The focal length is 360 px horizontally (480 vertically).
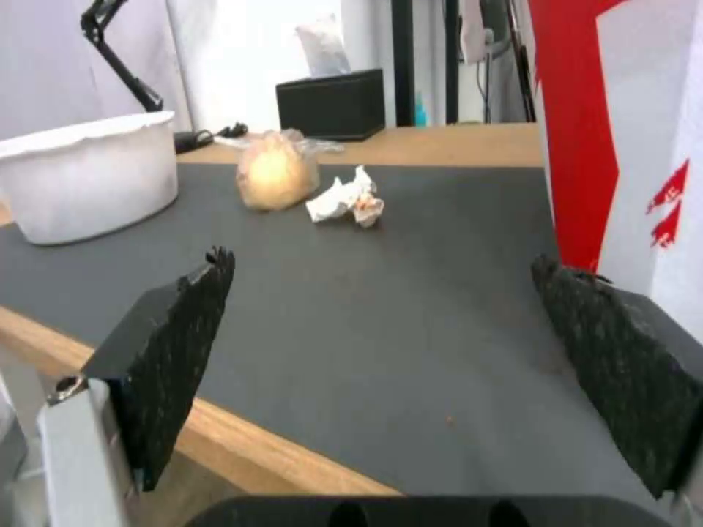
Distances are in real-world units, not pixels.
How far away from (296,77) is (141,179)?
0.521 m

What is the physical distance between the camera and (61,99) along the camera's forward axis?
1.036 metres

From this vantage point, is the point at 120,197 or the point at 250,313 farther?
the point at 120,197

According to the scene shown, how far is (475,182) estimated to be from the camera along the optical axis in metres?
0.429

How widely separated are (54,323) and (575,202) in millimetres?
387

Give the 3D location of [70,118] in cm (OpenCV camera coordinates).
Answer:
(-85.0, -32.9, 106.1)

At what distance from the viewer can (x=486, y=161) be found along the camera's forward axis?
1.602 feet

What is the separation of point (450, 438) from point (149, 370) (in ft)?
0.464

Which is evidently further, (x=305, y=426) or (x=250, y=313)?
(x=250, y=313)

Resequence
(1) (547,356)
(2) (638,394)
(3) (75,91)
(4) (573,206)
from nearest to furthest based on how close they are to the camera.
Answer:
1. (2) (638,394)
2. (4) (573,206)
3. (1) (547,356)
4. (3) (75,91)

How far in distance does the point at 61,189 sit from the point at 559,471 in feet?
1.651

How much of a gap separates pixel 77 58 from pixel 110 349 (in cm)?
133.8

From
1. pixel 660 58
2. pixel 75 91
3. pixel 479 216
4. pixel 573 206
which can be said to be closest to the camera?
pixel 660 58

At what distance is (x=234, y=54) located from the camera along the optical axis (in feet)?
3.100

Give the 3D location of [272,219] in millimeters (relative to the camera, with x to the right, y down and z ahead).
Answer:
(-94, -39, 415)

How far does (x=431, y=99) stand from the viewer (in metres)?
1.300

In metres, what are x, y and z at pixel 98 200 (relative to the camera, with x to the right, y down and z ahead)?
(-0.303, -0.057, 0.420)

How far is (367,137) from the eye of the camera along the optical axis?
71.4 centimetres

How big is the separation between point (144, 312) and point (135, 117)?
23.19 inches

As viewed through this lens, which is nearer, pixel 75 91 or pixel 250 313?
pixel 250 313

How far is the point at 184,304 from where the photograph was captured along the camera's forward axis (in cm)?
9.7

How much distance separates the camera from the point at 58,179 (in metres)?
0.394

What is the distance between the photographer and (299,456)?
17.7 cm
